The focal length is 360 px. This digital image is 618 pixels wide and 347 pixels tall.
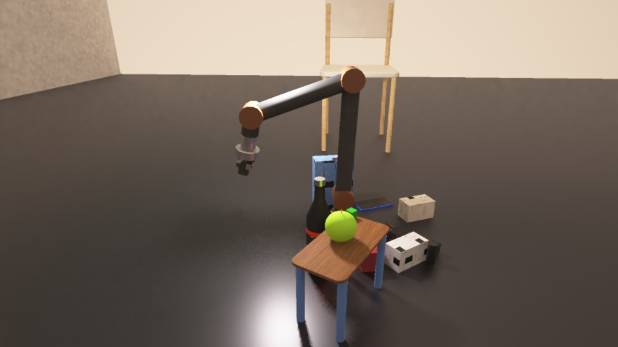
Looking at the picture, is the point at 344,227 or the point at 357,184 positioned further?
the point at 357,184

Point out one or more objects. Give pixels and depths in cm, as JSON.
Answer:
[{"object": "box", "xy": [416, 208], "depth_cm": 136.1}, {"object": "phone", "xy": [373, 204], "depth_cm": 149.8}, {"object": "cylinder", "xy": [431, 253], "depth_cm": 111.2}]

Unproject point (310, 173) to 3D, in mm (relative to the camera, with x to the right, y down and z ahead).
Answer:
(5, -2, 1837)

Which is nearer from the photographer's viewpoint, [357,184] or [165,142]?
[357,184]

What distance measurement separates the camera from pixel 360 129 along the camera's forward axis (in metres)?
2.63

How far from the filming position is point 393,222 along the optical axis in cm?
137.7

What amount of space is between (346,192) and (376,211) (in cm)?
22.5

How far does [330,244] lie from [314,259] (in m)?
0.08

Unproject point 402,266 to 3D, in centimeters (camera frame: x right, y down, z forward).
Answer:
(28.1, 27.9, 108.9)

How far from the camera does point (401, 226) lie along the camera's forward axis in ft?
4.42

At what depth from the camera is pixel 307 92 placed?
46.14 inches

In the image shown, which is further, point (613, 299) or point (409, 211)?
point (409, 211)

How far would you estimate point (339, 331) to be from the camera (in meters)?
0.84

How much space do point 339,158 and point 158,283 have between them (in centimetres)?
69.7

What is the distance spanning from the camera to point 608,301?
980 millimetres

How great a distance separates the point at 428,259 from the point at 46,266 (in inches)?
46.64

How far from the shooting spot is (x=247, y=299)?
3.232ft

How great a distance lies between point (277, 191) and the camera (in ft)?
5.35
